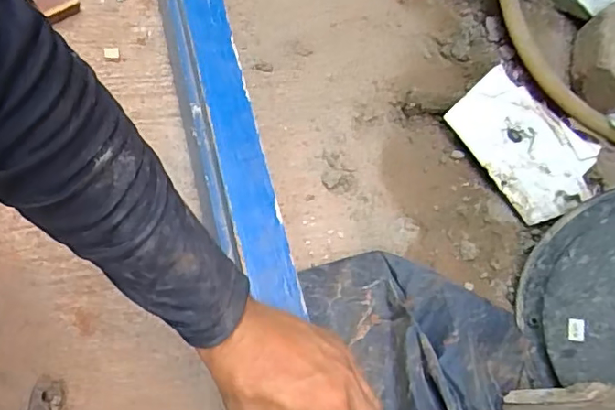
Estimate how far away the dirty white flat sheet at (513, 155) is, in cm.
61.7
